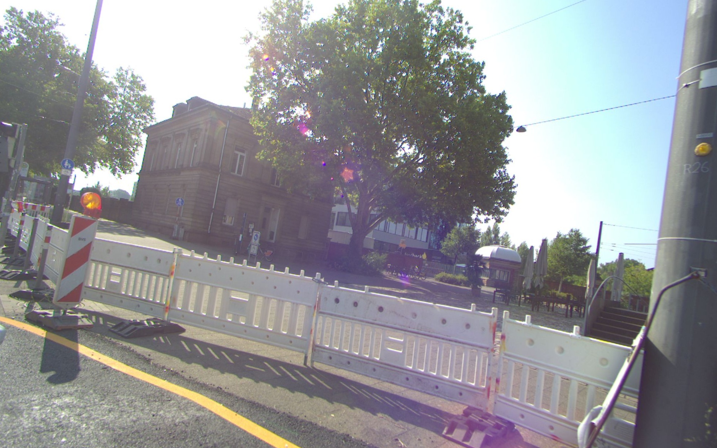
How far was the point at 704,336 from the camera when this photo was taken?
220 centimetres

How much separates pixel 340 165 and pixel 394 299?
1530cm

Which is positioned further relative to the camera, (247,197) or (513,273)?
(513,273)

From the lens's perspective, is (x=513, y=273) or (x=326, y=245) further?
(x=513, y=273)

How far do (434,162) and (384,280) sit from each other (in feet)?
28.3

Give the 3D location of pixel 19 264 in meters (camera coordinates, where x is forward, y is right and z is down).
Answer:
(8.26, -7.41, 0.86)

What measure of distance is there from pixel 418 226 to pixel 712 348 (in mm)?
38725

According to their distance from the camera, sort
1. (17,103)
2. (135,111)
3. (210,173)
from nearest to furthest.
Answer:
(210,173) → (17,103) → (135,111)

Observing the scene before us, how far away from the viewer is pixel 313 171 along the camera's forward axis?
22.9 meters

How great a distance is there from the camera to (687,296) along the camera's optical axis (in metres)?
2.30

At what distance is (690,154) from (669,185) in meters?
0.21

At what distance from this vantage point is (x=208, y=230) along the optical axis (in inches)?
1116

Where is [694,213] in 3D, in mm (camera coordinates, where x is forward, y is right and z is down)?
(2332, 2082, -63)

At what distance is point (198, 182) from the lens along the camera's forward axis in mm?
27852

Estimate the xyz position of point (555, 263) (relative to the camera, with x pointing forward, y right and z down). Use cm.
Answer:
(4277, 2236, 431)

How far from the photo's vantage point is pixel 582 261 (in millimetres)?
40499

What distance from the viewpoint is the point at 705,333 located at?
220 centimetres

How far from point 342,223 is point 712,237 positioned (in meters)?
66.9

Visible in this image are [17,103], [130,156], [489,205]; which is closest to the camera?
[489,205]

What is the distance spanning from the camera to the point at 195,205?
27601mm

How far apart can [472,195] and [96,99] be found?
3737 cm

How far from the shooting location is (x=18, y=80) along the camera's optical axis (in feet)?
103

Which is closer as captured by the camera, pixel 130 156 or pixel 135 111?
pixel 135 111
